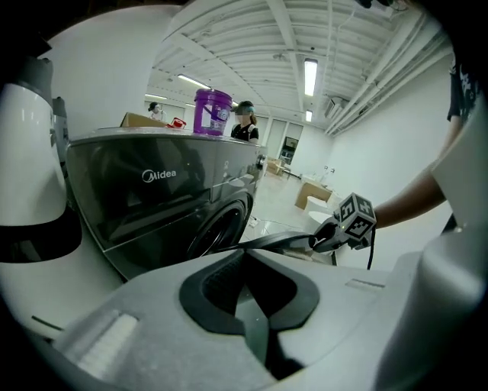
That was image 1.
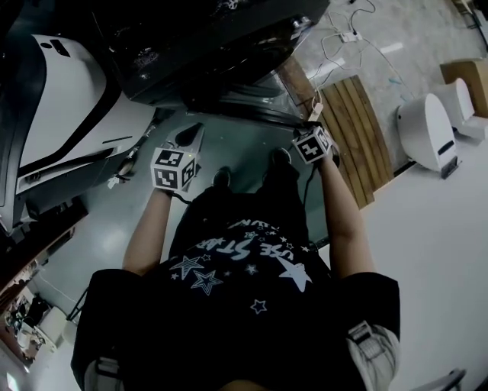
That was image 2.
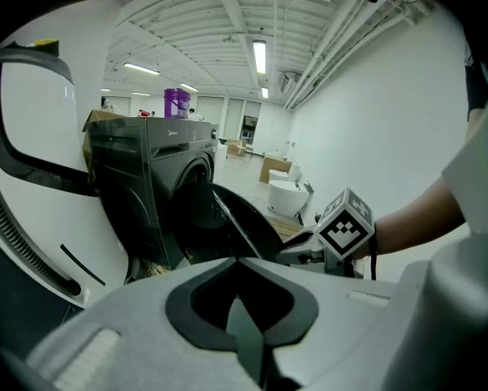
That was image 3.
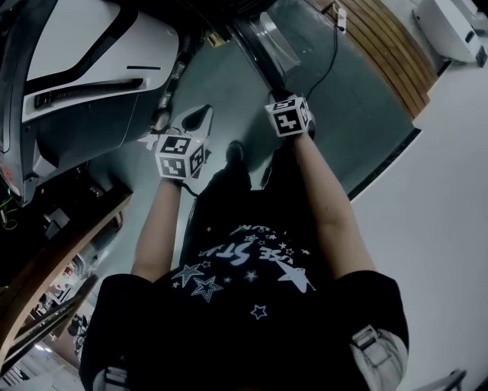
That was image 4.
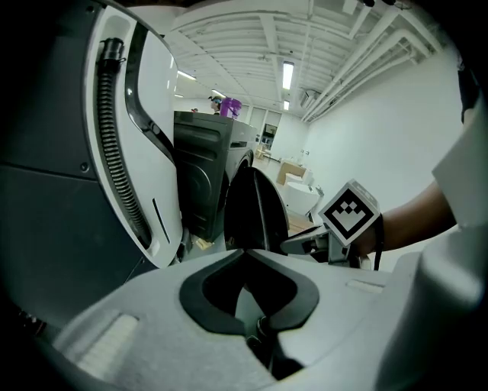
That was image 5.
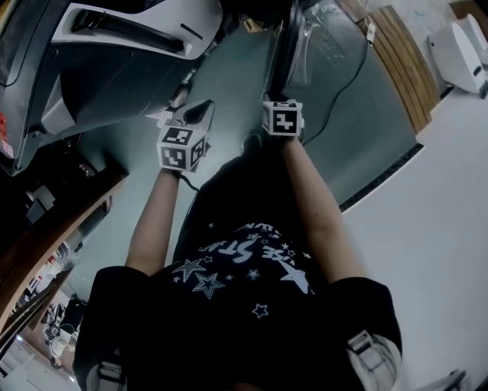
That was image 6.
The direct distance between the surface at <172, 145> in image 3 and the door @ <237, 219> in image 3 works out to 35.8 centimeters.
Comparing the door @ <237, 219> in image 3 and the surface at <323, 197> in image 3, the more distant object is the surface at <323, 197> in image 3.
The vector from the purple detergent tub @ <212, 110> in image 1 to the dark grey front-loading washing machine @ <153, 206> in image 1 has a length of 41.3 centimeters.
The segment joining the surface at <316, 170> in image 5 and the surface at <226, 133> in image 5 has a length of 276.5 centimeters.
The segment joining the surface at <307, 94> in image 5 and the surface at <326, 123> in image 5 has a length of 95.9 centimeters.
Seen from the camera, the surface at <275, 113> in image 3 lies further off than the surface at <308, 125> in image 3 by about 205.4 centimeters.
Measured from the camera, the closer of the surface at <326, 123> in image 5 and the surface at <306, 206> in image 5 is the surface at <306, 206> in image 5.
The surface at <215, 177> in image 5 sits 55.7 centimeters from the camera.
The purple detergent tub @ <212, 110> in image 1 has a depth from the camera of 37.7 centimeters.
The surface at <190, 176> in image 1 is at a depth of 17.2 centimeters.
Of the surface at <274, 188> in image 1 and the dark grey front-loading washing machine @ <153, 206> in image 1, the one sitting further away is the surface at <274, 188> in image 1.
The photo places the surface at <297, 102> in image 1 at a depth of 287.2 centimeters.
